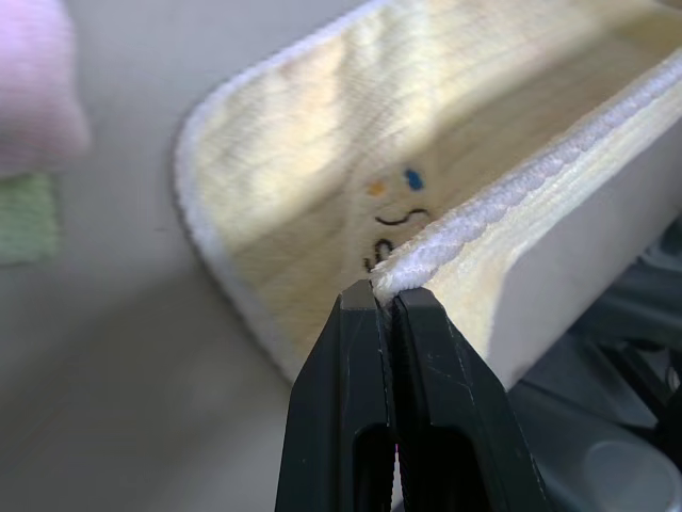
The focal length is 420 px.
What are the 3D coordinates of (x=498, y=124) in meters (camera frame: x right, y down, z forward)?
(0.079, -0.068, 0.211)

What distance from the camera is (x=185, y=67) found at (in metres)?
0.181

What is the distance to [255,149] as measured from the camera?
0.171 m

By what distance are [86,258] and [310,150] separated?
0.309ft

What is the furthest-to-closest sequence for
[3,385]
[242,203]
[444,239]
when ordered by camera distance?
[242,203]
[3,385]
[444,239]

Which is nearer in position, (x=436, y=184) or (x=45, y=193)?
(x=45, y=193)

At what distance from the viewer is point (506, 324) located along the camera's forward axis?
18.2 cm

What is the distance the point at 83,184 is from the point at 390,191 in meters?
0.119

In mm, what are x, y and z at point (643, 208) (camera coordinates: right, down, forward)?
(170, -28, 232)

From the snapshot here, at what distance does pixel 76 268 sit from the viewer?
0.143 m

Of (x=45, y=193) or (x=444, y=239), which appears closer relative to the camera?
(x=444, y=239)

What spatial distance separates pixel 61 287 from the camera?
14.0 cm

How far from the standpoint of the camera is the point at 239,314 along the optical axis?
0.152 meters

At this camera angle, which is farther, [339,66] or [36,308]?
[339,66]

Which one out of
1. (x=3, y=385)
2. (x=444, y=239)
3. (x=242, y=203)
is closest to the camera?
(x=444, y=239)

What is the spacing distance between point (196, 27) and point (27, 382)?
161mm

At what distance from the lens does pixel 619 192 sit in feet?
0.757

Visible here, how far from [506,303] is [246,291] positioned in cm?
11.3

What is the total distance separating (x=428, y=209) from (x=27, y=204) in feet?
0.486

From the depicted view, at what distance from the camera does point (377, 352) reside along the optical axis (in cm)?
6.9

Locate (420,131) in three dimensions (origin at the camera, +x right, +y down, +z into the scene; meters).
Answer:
(0.036, -0.058, 0.191)

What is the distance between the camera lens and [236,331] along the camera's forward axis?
5.88 inches

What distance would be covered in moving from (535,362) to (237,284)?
0.432 feet
